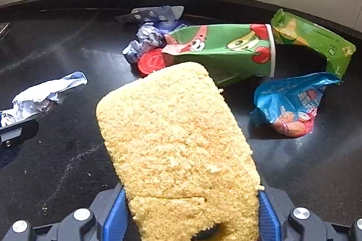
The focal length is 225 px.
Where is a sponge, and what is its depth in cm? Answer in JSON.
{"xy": [176, 153], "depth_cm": 9.8}
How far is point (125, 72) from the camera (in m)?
0.308
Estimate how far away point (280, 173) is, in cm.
21.5
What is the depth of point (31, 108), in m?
0.160
